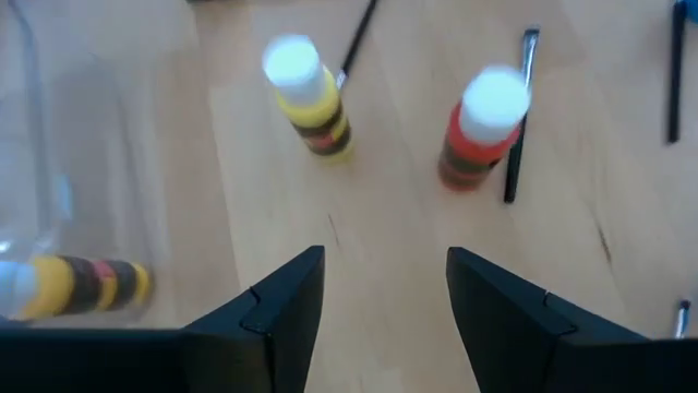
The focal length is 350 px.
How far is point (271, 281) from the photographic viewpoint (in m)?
0.079

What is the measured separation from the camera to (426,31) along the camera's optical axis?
10.67 inches

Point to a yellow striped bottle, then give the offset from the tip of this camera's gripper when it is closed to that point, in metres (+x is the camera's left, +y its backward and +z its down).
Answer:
[311, 104], offset (0.031, -0.070, -0.068)

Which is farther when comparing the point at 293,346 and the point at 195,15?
the point at 195,15

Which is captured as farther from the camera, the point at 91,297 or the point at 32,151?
the point at 32,151

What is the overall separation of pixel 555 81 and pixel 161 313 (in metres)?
0.324

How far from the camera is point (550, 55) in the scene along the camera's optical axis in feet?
0.831

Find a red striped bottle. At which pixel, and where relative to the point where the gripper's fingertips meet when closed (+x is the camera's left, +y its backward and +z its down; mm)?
[479,130], offset (-45, -43, -49)

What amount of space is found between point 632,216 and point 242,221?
259 mm

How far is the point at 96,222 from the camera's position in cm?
27.3

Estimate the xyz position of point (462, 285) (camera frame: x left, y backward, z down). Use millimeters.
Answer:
(-29, -93, 22)

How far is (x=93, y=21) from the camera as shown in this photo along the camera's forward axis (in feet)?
1.052

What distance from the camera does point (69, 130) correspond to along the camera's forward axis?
11.69 inches

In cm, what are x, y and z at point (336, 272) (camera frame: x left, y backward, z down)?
(1.1, -23.9, 4.9)

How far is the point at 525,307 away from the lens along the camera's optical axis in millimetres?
67

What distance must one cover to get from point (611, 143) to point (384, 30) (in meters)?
0.181

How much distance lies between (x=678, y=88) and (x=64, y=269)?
1.290 feet

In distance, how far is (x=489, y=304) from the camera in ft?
0.258

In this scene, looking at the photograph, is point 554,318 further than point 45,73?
No
